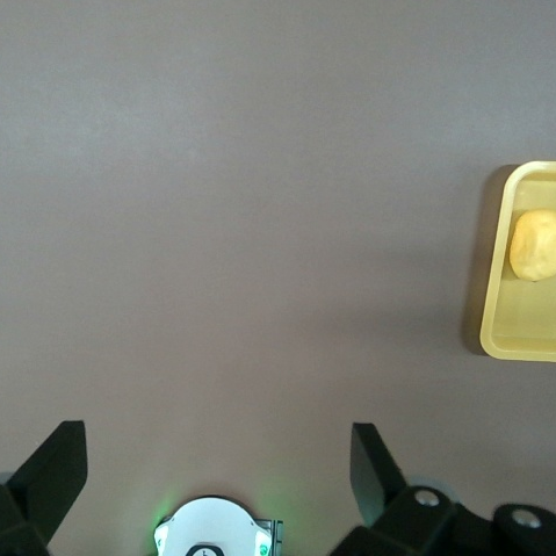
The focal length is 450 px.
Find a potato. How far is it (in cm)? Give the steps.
Location: (540, 244)
Edges: (529, 280), (549, 211)
Apparent span = sqrt((549 - 529)^2 + (280 - 211)^2) = 72 px
Physical span: about 8.8 cm
Depth = focal length * physical span / apparent span = 450 * 8.8 / 72 = 55.0 cm
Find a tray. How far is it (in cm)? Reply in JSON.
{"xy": [553, 337], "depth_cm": 61.8}
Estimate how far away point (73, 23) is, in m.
0.560
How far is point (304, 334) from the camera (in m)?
0.637
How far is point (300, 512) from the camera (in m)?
0.705
